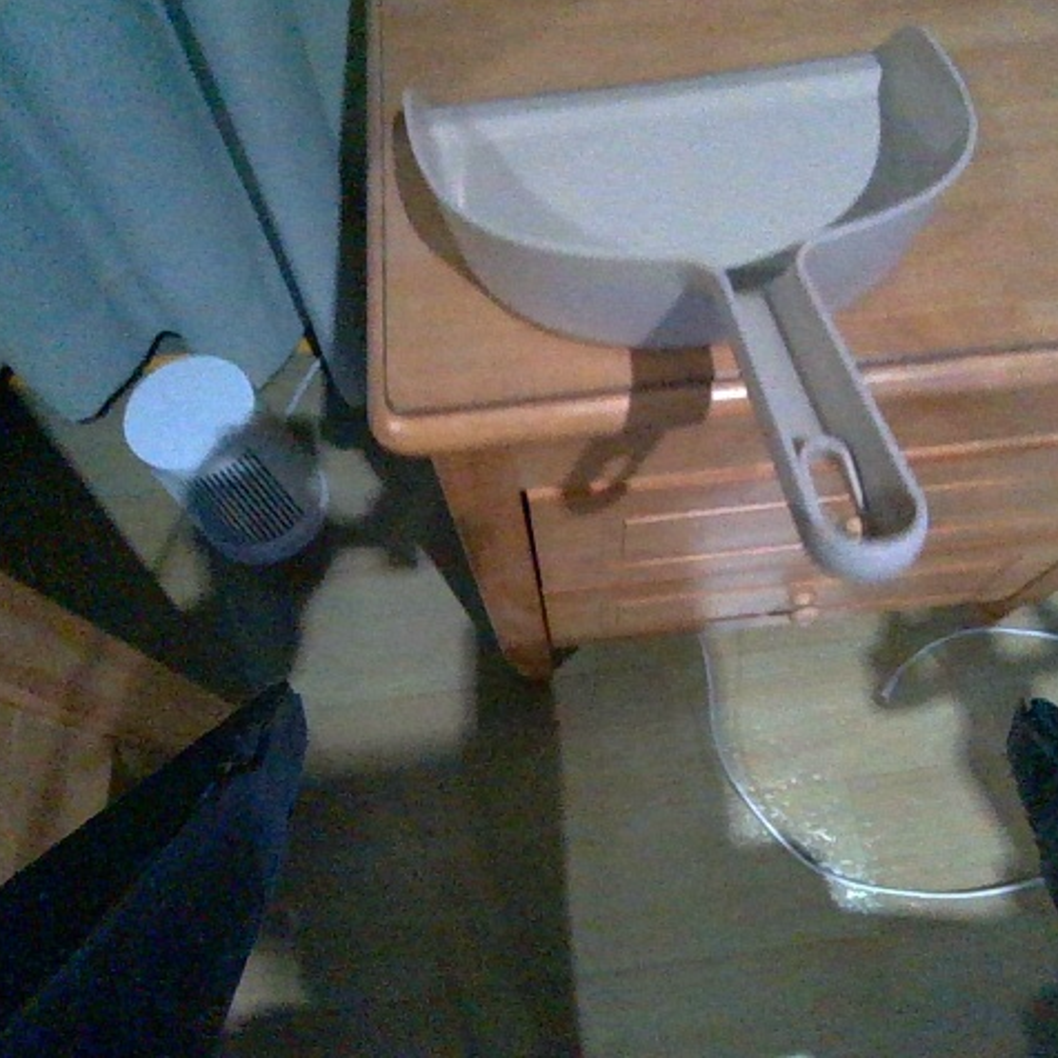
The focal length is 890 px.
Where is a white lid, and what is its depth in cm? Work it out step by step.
Location: (194, 401)
Edge pixels: (138, 456), (231, 363)
Apparent size = sqrt((231 - 138)**2 + (456 - 363)**2) = 132 px
True size ~ 10.8 cm
Depth = focal length * true size / apparent size = 890 * 10.8 / 132 = 72.8 cm
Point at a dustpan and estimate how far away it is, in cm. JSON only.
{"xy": [734, 203], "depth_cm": 38.6}
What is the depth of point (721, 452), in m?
0.400
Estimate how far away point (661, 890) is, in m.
0.729
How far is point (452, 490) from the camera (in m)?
0.410
